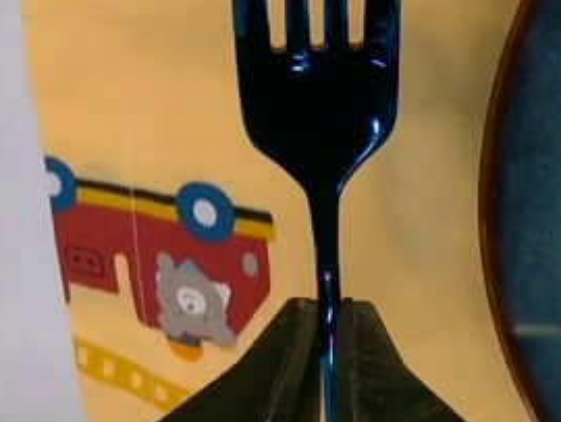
**Question:** Which of the two, the spot at (86, 325) or the spot at (381, 254), is further from the camera? Reply in plain English.
**Answer:** The spot at (86, 325) sits farther back.

**Question:** How far into the scene is the spot at (489, 323), counting from the camera (millimeters)? Reply in plain English.
**Answer:** 205 millimetres.

**Question:** please estimate depth for the spot at (19, 379)
(Unit: millimeters) Reply in plain English.
**Answer:** 300 millimetres, roughly.

**Question:** please estimate depth for the spot at (252, 246)
(Unit: millimeters) Reply in plain English.
**Answer:** Close to 232 millimetres.

**Question:** At what distance from the camera does the spot at (485, 36) appear (millimeters)? Reply in plain English.
**Answer:** The depth is 181 millimetres.

